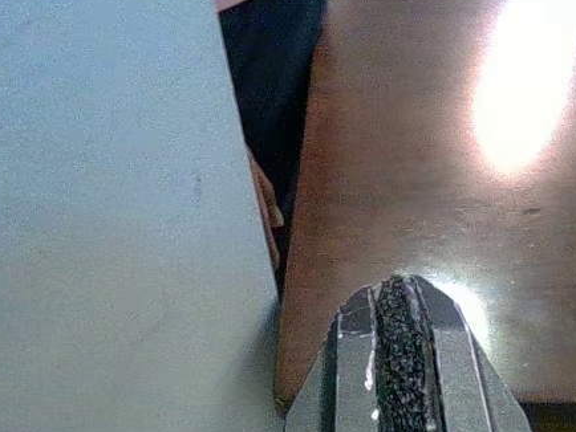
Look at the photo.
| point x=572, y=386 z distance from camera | 20 centimeters |
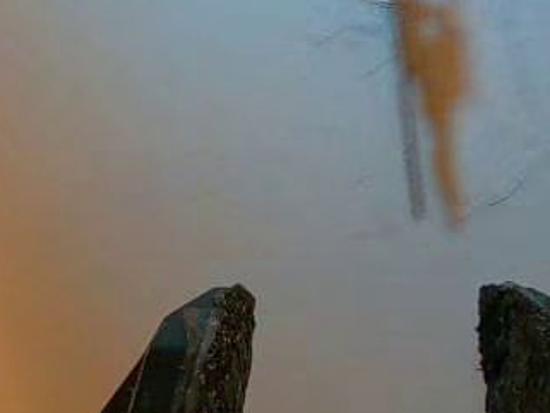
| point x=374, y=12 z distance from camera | 18 centimeters |
